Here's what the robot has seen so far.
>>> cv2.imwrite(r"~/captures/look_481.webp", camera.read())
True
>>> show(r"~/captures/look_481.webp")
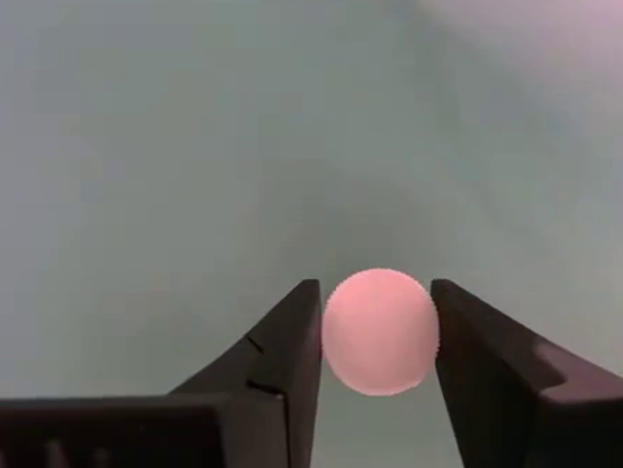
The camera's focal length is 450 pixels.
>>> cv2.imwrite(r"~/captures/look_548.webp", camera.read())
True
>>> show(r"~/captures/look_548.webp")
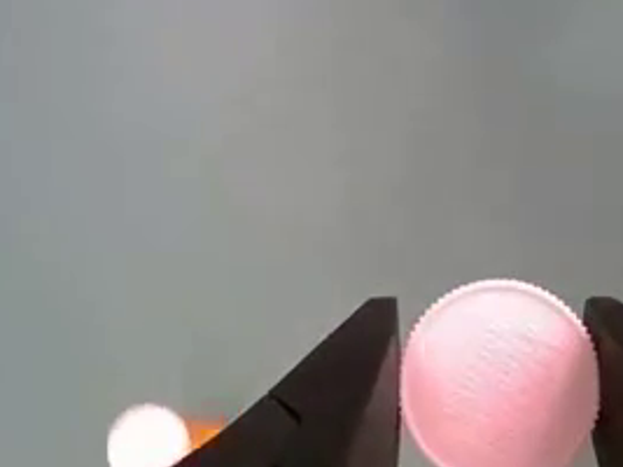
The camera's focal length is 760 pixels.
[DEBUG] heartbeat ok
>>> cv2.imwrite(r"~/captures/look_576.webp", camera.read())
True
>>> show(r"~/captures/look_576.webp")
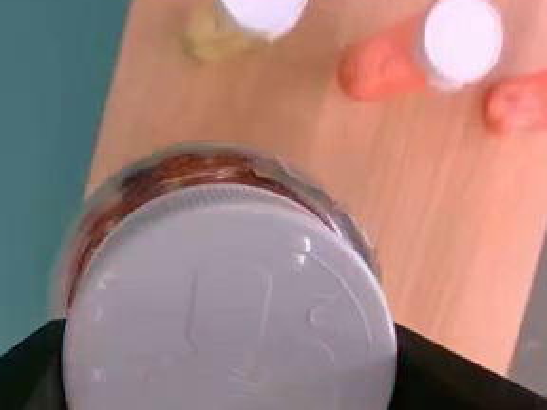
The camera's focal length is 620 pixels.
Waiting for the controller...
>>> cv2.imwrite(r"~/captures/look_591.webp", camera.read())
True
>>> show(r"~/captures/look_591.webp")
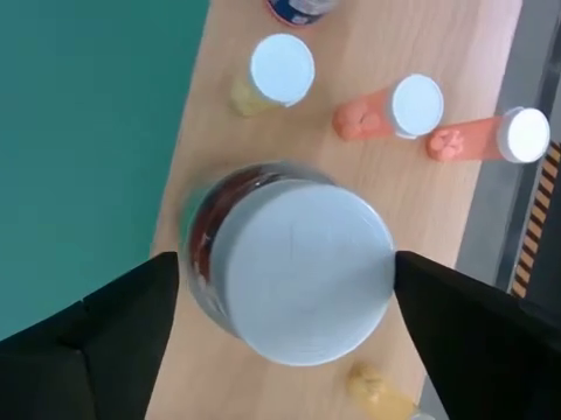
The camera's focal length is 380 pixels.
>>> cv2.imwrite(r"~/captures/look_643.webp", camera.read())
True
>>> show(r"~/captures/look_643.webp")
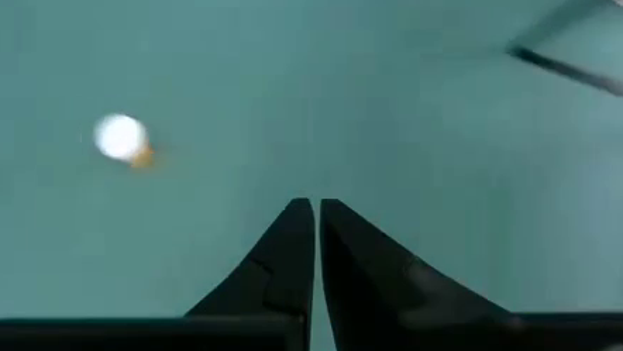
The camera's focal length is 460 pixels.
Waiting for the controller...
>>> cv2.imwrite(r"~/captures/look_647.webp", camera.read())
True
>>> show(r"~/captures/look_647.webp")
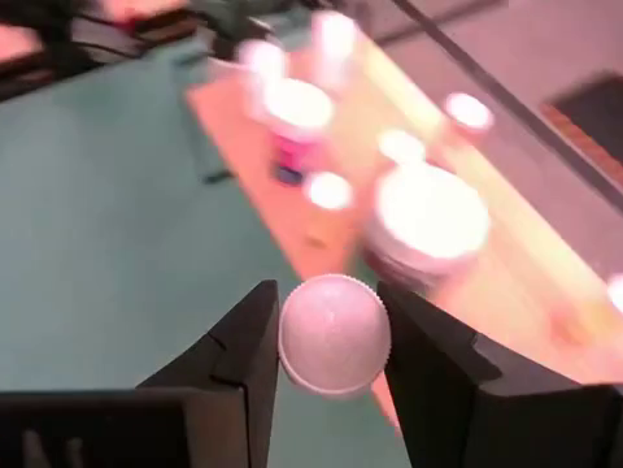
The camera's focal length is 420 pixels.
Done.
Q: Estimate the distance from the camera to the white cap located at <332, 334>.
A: 9.5 cm
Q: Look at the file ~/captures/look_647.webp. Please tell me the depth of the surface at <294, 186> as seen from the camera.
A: 34.4 cm
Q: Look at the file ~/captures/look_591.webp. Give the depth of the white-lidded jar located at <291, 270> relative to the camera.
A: 9.3 cm
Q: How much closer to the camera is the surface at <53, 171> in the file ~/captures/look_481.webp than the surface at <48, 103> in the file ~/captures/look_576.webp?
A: 18.5 cm
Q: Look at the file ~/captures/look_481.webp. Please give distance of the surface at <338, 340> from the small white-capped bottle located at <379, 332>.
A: 0.9 cm
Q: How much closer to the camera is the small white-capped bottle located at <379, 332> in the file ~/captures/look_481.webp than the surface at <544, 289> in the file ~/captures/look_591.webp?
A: 155.1 cm
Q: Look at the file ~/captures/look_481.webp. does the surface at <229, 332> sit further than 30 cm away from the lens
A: No
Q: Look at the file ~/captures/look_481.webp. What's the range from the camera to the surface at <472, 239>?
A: 16.4 cm
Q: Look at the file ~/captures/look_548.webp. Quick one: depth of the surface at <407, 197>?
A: 33.3 cm
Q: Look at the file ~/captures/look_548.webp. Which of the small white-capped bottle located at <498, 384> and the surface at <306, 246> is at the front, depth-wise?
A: The small white-capped bottle located at <498, 384>
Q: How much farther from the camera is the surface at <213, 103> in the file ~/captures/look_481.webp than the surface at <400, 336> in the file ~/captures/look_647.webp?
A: 8.2 cm
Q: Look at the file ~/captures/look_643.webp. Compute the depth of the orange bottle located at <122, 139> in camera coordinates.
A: 27.1 cm
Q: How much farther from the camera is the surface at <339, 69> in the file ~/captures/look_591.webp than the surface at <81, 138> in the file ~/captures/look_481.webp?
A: 5.4 cm
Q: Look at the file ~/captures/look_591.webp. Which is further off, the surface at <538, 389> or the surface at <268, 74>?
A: The surface at <268, 74>
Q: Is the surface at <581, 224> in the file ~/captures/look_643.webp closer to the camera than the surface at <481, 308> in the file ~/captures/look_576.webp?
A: No
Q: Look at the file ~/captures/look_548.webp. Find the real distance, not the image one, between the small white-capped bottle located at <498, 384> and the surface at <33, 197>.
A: 33.1 cm
